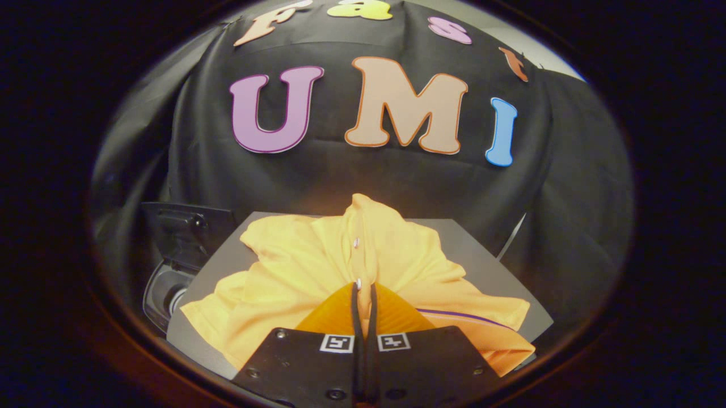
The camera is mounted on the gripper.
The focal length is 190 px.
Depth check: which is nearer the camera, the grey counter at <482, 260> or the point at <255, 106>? the grey counter at <482, 260>
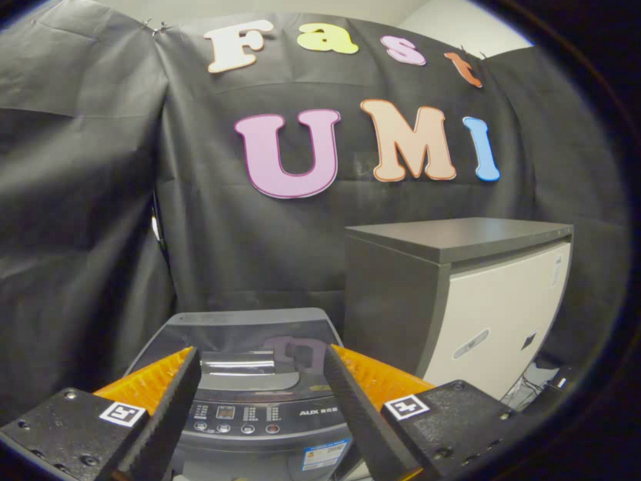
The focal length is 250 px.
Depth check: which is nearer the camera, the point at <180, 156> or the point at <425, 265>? the point at <425, 265>
